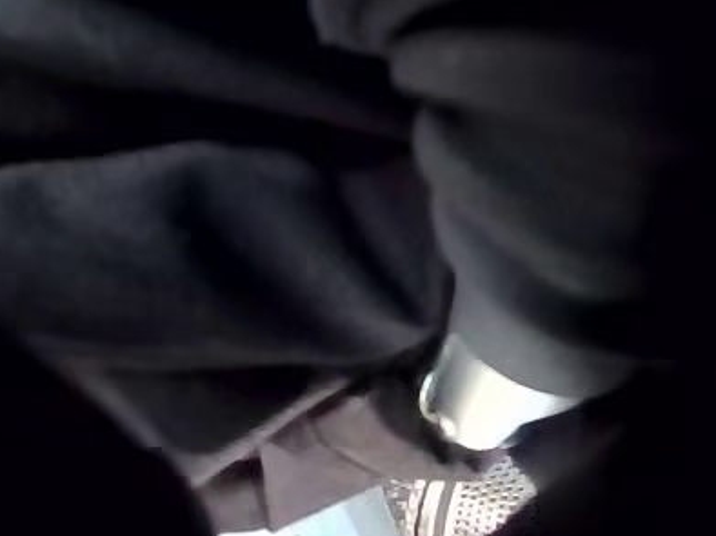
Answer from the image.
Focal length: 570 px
camera to the surface at (269, 422) distance pls
Roughly 9.3cm
What's the 3D distance the surface at (320, 467) to the surface at (269, 422)?
Roughly 3.2cm
I'm trying to figure out if the surface at (320, 467) or the surface at (509, 418) is closer to the camera. Which?
The surface at (509, 418)
